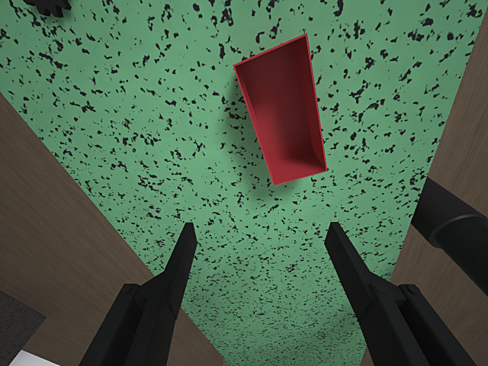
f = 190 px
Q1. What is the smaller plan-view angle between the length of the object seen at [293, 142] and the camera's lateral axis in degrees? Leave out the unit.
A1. 70

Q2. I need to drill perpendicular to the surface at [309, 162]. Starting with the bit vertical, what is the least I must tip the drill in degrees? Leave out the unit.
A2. 90

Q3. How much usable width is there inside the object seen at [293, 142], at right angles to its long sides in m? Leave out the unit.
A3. 0.064

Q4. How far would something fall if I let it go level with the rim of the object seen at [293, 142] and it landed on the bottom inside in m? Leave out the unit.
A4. 0.058

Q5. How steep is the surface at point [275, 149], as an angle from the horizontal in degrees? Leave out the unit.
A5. 0

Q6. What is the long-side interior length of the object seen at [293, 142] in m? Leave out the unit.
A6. 0.138

